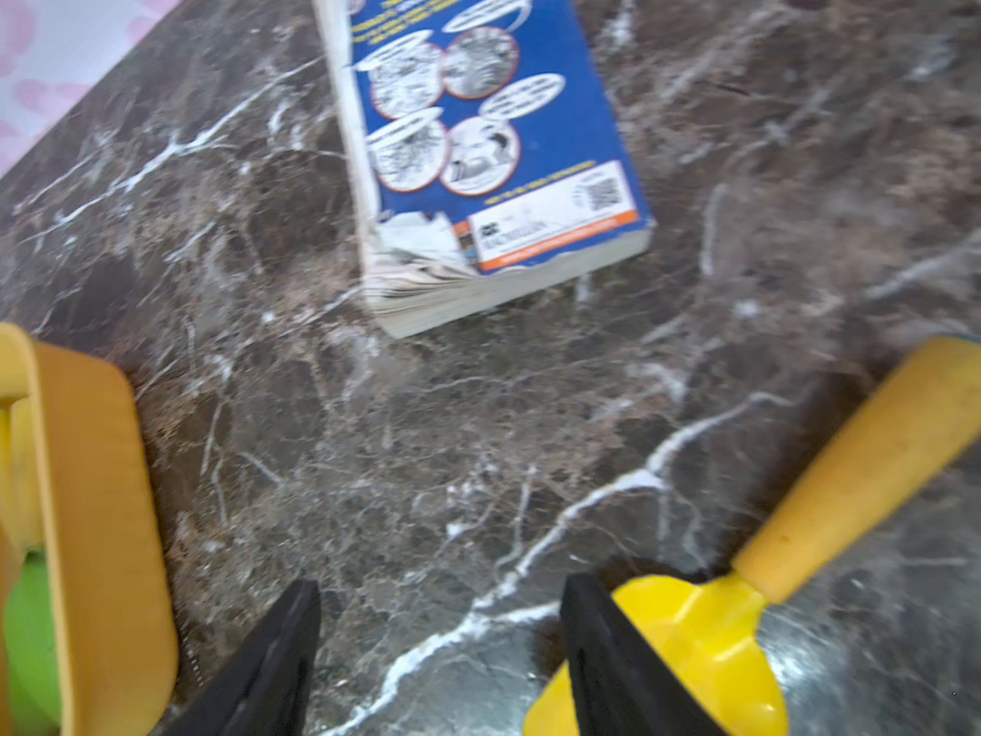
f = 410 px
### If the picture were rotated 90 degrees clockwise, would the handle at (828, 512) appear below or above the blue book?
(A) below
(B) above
(A)

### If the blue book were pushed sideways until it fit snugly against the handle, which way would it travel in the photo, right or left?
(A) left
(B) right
(B)

